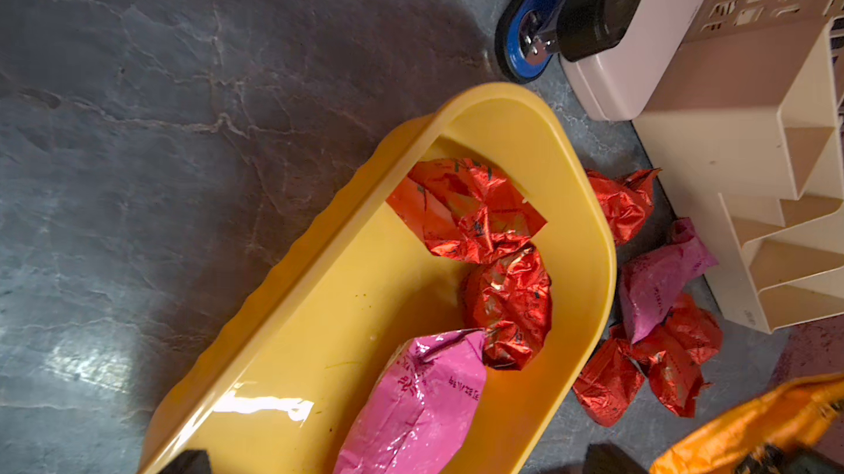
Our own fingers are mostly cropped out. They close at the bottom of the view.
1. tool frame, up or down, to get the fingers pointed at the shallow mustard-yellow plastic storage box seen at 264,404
Down.
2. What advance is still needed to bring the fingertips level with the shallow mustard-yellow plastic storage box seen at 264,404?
3.2 in.
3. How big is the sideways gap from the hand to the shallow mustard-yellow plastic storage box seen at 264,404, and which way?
2.7 in left.
